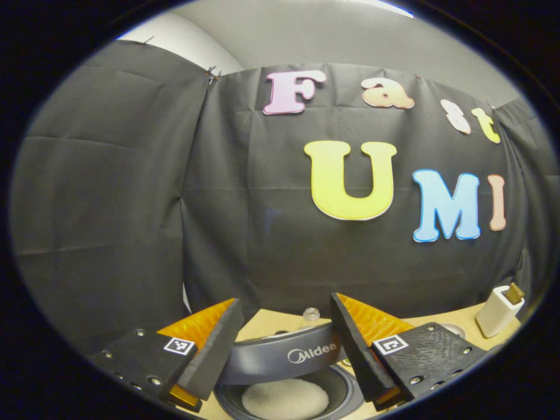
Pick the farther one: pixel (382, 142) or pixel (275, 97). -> It would be pixel (275, 97).
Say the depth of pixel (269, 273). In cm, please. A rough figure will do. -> It's about 66cm away.
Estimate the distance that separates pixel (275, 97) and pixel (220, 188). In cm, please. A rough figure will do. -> approx 56cm
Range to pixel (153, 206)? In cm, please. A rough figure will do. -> Maybe 64cm.
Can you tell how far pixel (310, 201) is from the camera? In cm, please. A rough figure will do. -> It's 64cm away.
